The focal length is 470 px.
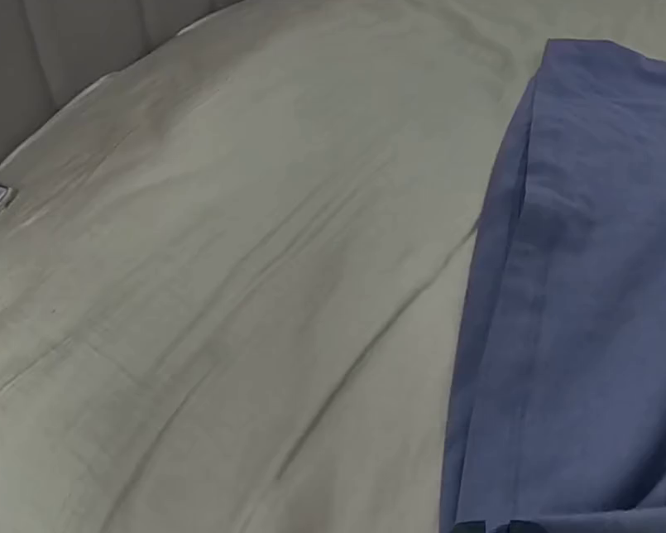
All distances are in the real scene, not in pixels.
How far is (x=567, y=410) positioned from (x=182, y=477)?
145 mm

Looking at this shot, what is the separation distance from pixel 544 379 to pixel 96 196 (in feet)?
1.023

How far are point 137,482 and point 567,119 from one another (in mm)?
317

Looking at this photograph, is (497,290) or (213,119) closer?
(497,290)

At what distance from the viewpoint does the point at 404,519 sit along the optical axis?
137 millimetres

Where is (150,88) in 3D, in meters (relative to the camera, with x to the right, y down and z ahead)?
(-0.195, -0.178, 0.454)

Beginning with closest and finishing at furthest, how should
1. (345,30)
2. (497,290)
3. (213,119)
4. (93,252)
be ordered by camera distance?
(497,290) → (93,252) → (213,119) → (345,30)

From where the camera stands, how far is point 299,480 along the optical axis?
0.152 meters

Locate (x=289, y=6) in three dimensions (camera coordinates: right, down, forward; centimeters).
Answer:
(-8.3, -35.3, 60.2)

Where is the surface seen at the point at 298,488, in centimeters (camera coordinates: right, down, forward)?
(-1.5, 7.4, 15.0)

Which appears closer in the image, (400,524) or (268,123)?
(400,524)

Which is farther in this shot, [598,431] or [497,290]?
[497,290]

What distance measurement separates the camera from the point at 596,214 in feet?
0.702

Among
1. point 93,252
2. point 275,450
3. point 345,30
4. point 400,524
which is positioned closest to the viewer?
point 400,524

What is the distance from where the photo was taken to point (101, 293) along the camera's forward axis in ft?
0.798

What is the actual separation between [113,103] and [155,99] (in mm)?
64

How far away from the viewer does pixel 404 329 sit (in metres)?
0.189

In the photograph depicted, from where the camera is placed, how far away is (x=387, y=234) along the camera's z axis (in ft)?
0.760

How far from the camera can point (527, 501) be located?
126mm

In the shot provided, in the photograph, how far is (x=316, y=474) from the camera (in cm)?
15.3

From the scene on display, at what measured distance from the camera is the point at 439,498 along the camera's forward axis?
0.455 feet

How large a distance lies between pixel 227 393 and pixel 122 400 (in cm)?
5.2
